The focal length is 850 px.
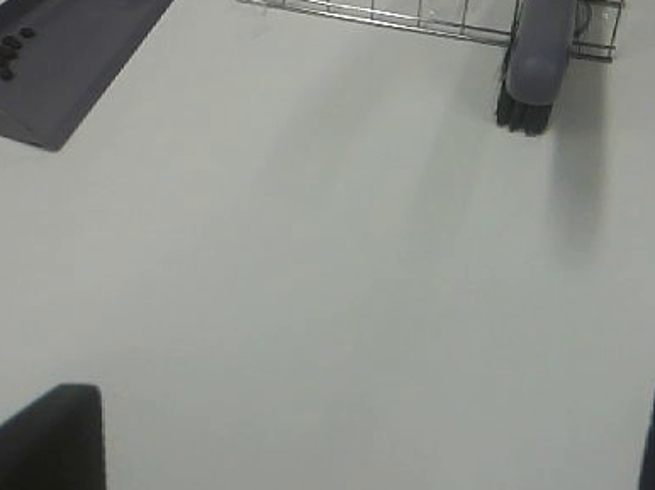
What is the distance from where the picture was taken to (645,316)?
455 millimetres

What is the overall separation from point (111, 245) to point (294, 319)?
118mm

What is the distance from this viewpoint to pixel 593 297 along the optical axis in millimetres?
464

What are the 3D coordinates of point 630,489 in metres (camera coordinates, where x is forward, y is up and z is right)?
(0.389, -0.112, 0.139)

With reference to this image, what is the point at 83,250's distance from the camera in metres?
0.489

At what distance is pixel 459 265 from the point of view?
48.1cm

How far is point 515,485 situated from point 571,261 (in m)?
0.146

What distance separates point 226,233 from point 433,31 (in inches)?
10.01

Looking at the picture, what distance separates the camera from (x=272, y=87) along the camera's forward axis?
59.4 cm

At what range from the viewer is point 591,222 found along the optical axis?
50.3 cm

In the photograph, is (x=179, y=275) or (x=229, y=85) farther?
(x=229, y=85)

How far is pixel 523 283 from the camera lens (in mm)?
471

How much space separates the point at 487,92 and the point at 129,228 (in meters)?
0.264

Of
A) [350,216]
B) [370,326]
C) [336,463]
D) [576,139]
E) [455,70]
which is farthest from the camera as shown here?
[455,70]

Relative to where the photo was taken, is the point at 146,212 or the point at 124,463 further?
the point at 146,212

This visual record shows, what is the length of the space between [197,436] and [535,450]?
160 mm

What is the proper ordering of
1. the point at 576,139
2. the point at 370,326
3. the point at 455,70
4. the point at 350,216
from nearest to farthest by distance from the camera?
1. the point at 370,326
2. the point at 350,216
3. the point at 576,139
4. the point at 455,70

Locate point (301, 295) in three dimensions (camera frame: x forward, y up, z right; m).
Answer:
(0.466, -0.028, -0.014)

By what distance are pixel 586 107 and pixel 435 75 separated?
0.357 ft

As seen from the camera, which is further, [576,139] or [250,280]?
[576,139]

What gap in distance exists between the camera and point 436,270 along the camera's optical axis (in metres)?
0.478

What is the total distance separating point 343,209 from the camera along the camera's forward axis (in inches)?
20.13

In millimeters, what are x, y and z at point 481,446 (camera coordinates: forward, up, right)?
(403, -96, 73)
